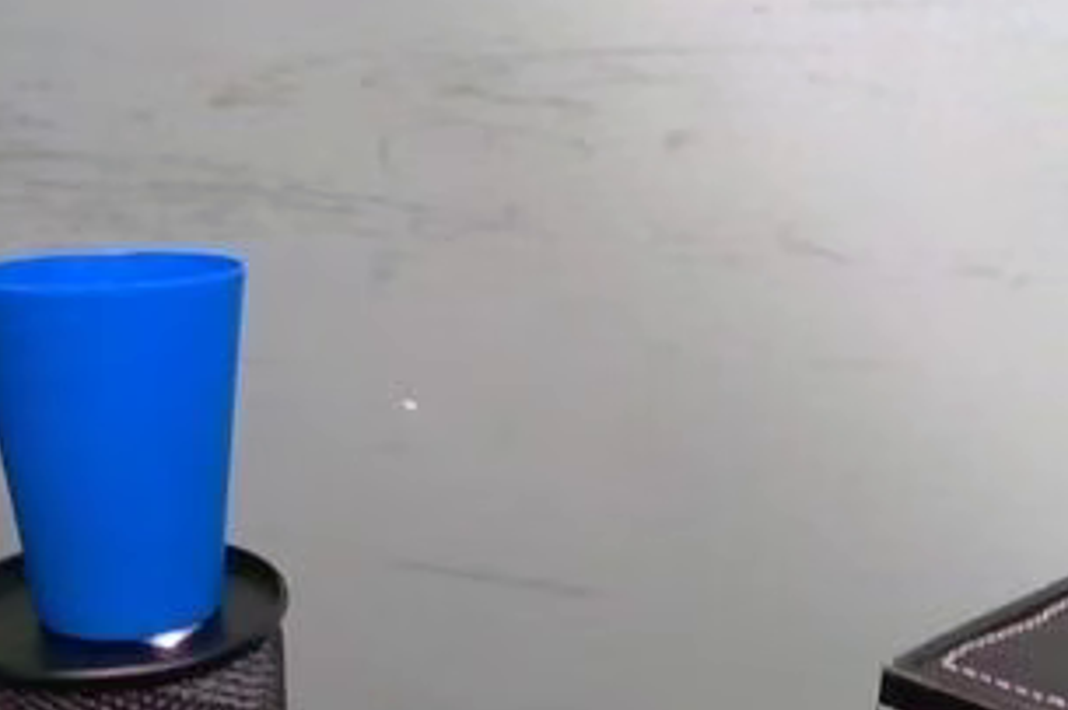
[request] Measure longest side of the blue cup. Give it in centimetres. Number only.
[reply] 9.4
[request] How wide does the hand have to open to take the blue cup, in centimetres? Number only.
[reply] 5.0
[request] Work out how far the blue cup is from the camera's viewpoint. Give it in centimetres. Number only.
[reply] 28.4
